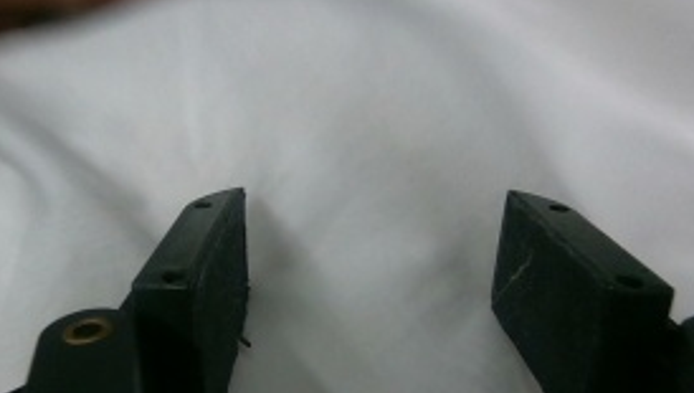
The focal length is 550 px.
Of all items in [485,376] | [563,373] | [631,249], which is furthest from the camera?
[631,249]

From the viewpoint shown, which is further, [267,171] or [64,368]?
[267,171]

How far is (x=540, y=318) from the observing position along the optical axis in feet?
0.287

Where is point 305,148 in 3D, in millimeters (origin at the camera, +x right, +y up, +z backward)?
(-11, 13, -149)

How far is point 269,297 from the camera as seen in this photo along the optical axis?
12.3 centimetres

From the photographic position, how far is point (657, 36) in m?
0.206

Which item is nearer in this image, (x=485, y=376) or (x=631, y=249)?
(x=485, y=376)

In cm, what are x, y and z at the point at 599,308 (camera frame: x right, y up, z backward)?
(3.1, -1.4, -7.0)

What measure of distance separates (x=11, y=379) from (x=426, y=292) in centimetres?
8.9

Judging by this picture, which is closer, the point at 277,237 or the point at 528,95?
the point at 277,237

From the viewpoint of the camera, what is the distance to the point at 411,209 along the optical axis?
13.9cm

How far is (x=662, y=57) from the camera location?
20.1cm

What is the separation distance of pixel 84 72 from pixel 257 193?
66 mm

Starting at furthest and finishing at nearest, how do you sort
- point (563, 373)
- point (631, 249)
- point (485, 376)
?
point (631, 249), point (485, 376), point (563, 373)

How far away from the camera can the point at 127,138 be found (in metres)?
0.151

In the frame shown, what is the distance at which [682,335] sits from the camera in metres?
0.068

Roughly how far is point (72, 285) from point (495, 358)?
3.69 inches

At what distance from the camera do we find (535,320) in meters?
0.089

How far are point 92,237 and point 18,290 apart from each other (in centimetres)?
2.0

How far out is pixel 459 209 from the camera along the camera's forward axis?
5.62 inches

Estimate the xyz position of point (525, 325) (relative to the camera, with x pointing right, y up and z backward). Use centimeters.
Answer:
(3.0, -2.2, -9.3)

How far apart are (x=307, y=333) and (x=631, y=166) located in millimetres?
119

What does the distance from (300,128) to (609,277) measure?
0.099m
